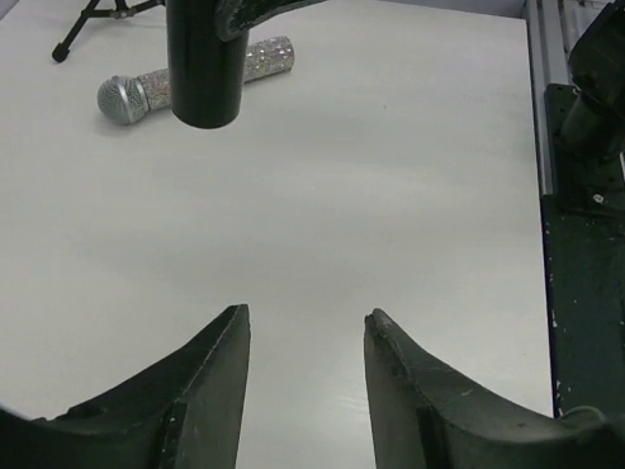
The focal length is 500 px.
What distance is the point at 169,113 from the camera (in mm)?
569

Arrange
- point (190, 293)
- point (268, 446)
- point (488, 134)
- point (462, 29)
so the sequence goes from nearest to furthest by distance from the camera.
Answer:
point (268, 446)
point (190, 293)
point (488, 134)
point (462, 29)

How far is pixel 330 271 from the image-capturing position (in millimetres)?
452

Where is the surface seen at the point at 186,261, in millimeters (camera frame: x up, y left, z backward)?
(-25, 116, -453)

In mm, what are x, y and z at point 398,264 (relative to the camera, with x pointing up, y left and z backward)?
(-28, -79, -459)

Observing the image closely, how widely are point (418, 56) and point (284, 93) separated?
0.616 feet

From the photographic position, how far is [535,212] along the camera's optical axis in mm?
501

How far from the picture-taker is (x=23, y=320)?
16.22 inches

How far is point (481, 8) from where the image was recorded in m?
0.760

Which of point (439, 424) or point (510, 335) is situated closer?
point (439, 424)

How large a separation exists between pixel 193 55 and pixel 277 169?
320 millimetres

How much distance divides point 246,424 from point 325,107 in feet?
1.209

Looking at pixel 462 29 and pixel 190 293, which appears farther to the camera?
pixel 462 29

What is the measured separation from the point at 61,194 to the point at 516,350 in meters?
0.453

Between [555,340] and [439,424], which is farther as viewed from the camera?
[555,340]

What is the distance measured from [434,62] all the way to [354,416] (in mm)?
462

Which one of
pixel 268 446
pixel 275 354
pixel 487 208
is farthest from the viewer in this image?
pixel 487 208

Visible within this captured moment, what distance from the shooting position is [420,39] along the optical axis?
26.38 inches

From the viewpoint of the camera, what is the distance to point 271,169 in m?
0.524

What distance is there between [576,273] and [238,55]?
38.1 centimetres

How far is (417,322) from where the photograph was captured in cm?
42.5

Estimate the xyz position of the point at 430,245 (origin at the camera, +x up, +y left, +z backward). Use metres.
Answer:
(-0.011, -0.112, -0.474)

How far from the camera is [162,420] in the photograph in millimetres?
67
